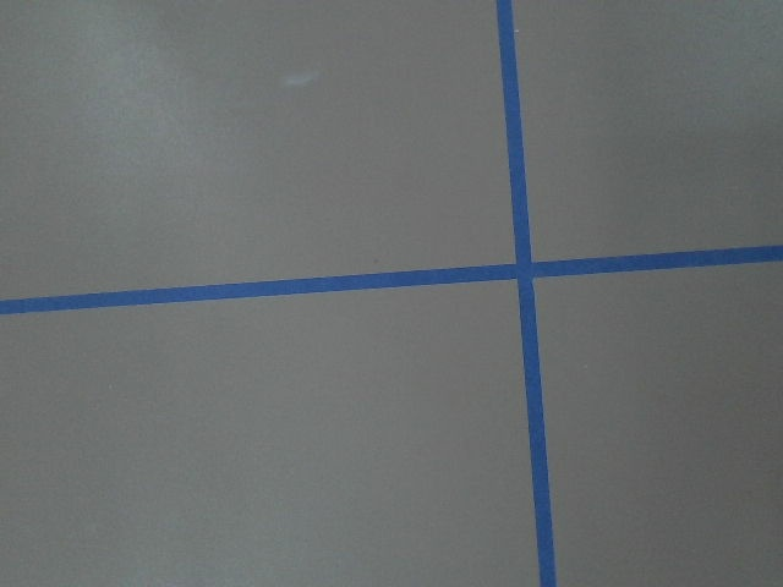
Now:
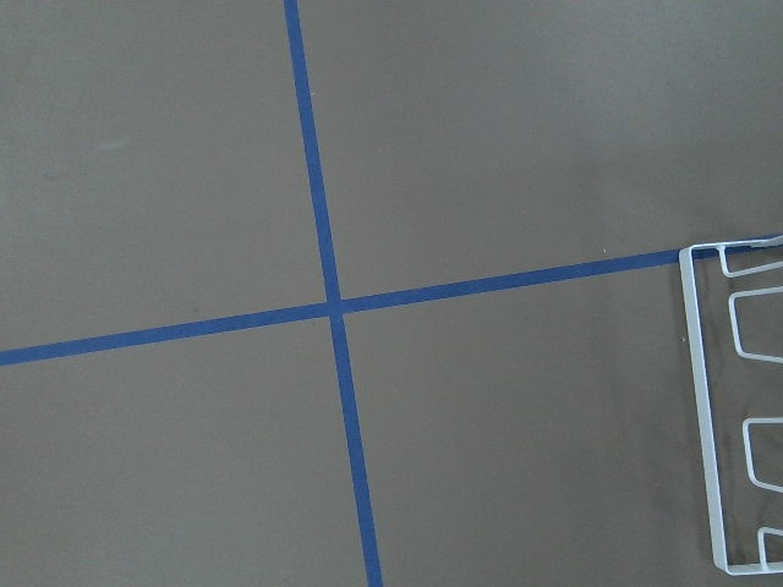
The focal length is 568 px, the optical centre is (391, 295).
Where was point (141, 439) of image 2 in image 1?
[311, 390]
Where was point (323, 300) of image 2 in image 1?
[512, 261]
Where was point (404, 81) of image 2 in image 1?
[623, 20]
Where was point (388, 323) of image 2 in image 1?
[583, 292]
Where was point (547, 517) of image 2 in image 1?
[747, 524]
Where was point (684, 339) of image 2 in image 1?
out of view
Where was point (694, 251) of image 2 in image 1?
out of view
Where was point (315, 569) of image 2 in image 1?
[482, 545]
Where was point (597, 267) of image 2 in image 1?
out of view
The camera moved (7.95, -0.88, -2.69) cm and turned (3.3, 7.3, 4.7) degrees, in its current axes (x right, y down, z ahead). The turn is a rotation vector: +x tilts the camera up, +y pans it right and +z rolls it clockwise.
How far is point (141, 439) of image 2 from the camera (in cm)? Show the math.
In image 1: (311, 390)
Lens distortion: small
Without the rotation = (311, 390) rotated by (-3.3, -7.3, -4.7) degrees = (244, 436)
Disparity in x = 244 - 141 = 103 px
Pixels from centre = 244 - 391 = -147 px
Depth = (focal length * move right - pixels from centre * move ahead) / disparity = (568 * 7.95 - (-147) * (-2.69)) / 103 = (4515.6 - 395.43) / 103 = 4120.17 / 103 = 40.0 cm
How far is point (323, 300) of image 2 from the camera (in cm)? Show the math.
In image 1: (512, 261)
Lens distortion: small
Without the rotation = (512, 261) rotated by (-3.3, -7.3, -4.7) degrees = (436, 287)
Disparity in x = 436 - 323 = 113 px
Pixels from centre = 436 - 391 = 45 px
Depth = (focal length * move right - pixels from centre * move ahead) / disparity = (568 * 7.95 - 45 * (-2.69)) / 113 = (4515.6 - (-121.05)) / 113 = 4636.65 / 113 = 41.0 cm
